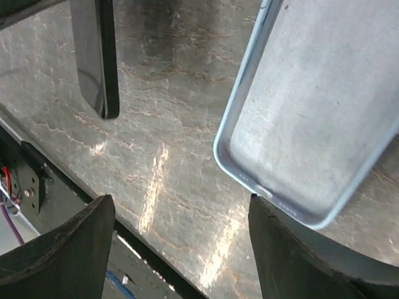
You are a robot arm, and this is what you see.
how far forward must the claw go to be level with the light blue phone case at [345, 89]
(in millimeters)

Approx. 43 mm.

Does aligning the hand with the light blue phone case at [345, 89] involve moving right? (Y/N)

Y

